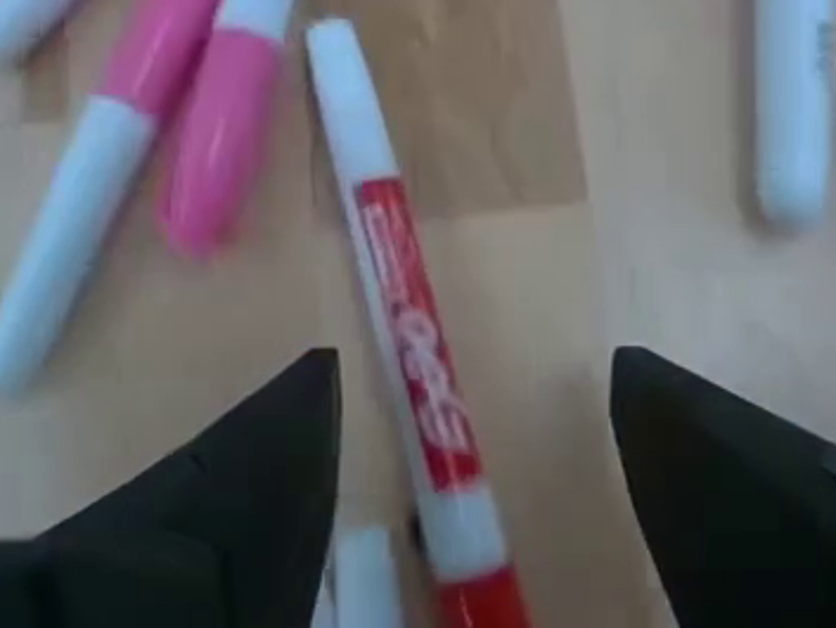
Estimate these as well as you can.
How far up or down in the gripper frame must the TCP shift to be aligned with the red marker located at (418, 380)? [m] 0.005 down
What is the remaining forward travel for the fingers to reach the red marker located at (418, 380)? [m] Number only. 0.006
